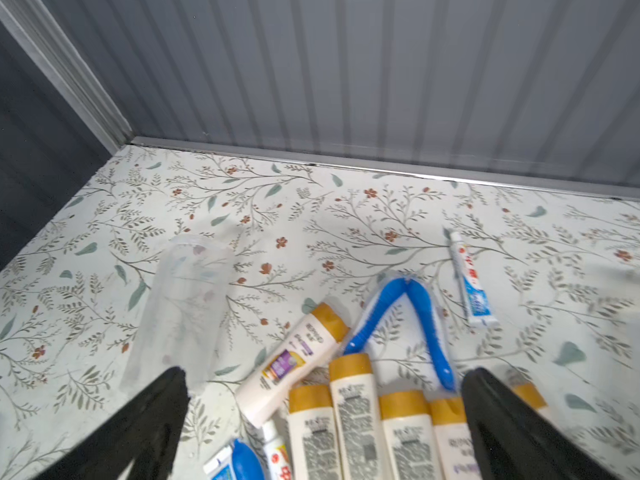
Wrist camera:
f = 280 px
> Which one is less far from the gripper tips: the tan cap @ [407, 403] or the toothpaste tube @ [475, 302]?
tan cap
> For this image, determine the depth of the cream bottle @ [365, 459]. (Unit: centimeters) Leave out the unit.
23.2
> The cream bottle @ [365, 459] sideways from the fingers: how far in centimeters? Leave out the unit. Use signs: + is right.
+2.9
> How far vertically does the cream bottle @ [365, 459] sit from the gripper's forward line, in the gripper's own frame in centimeters? Leave out the unit. Use signs: + is up.
-17.8
